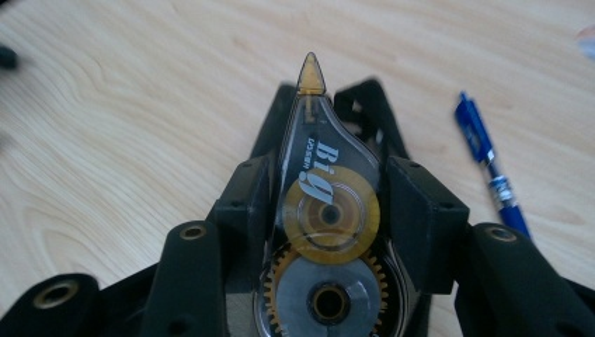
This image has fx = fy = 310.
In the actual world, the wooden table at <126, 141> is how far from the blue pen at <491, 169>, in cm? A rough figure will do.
about 28 centimetres
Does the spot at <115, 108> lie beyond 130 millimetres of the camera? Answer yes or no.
yes
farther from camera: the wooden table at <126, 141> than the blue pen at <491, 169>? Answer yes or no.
yes
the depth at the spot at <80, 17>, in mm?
about 331 millimetres
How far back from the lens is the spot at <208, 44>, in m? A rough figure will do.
about 0.29 metres
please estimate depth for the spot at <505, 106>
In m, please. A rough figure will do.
about 0.24 metres
